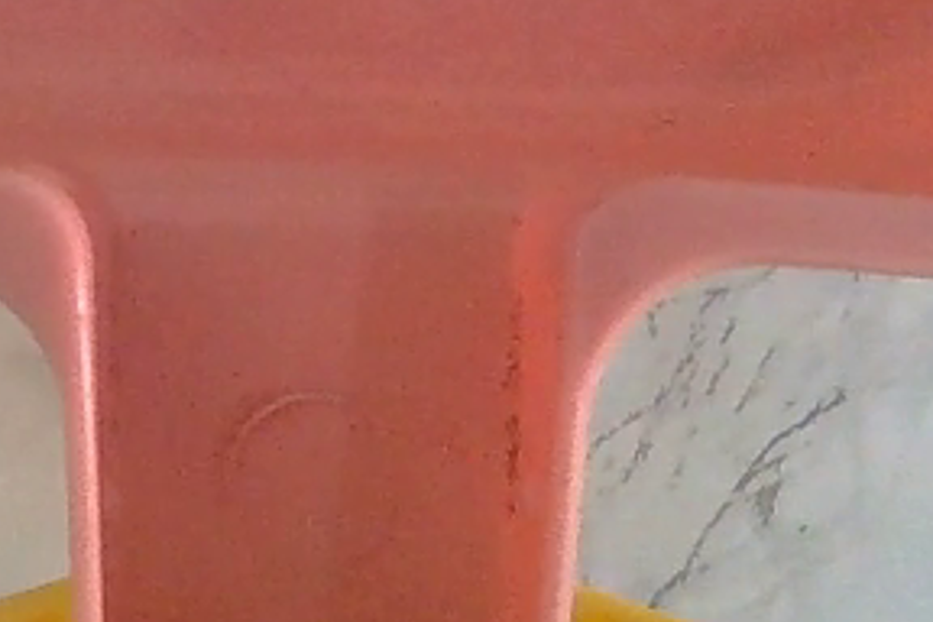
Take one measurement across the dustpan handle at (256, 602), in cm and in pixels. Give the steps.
True size ≈ 2.6 cm
Edges: (79, 602), (565, 602)
Size in the image = 565 - 79 = 486 px
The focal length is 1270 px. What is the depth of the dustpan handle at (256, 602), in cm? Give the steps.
Depth = focal length × true size / size in the image = 1270 × 2.6 / 486 = 6.8 cm
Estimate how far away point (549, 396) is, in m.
0.064
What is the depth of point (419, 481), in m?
0.067
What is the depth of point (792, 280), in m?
0.113
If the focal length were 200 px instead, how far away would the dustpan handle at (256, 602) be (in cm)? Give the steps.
Depth = focal length × true size / size in the image = 200 × 2.6 / 486 = 1.1 cm
